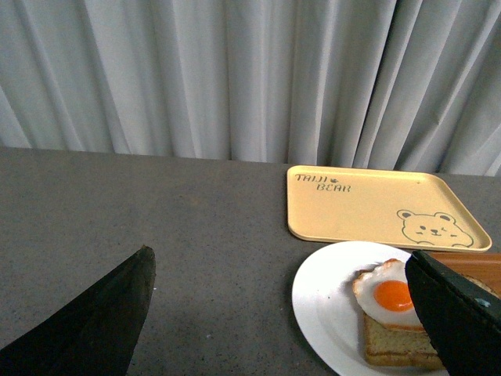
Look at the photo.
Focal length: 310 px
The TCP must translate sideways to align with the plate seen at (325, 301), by 81 mm right.
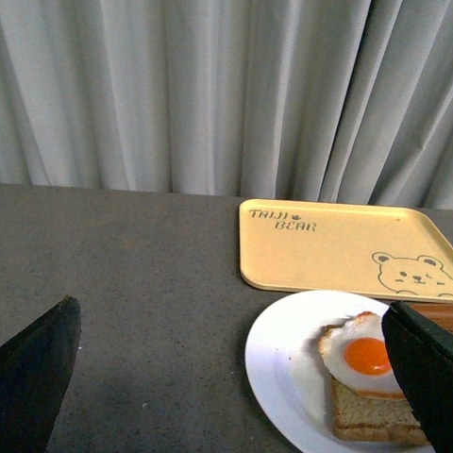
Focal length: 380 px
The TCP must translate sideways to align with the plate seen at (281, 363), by 76 mm right.
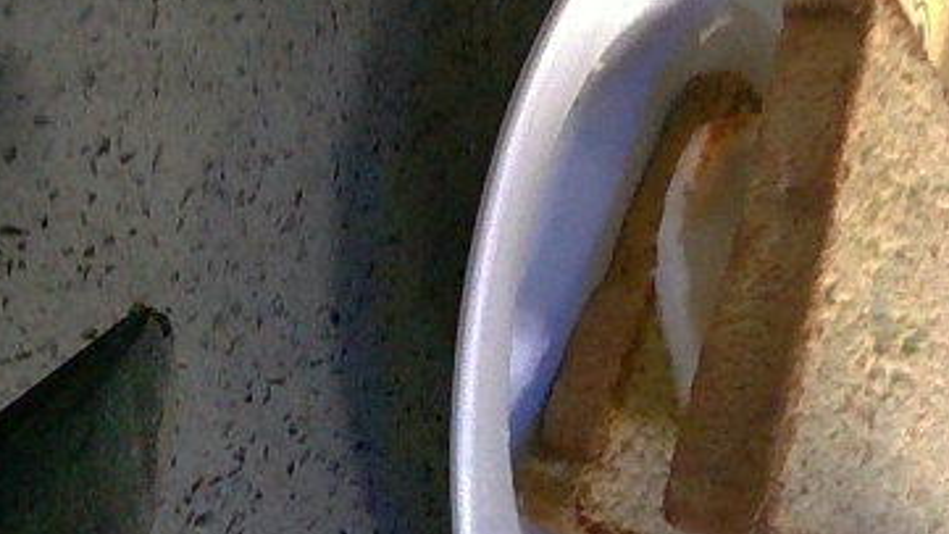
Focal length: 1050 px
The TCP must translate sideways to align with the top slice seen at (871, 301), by 64 mm right.
